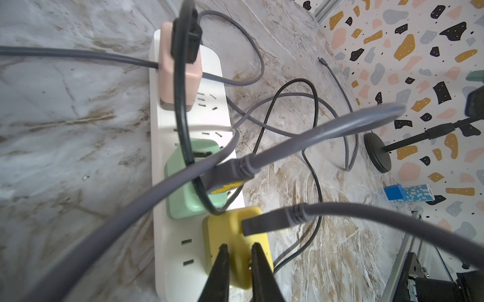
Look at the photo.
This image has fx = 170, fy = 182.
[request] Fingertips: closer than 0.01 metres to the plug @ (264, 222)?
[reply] No.
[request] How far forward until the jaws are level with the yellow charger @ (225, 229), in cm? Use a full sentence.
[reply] The remaining forward travel before the fingers are even with the yellow charger @ (225, 229) is 1.0 centimetres.
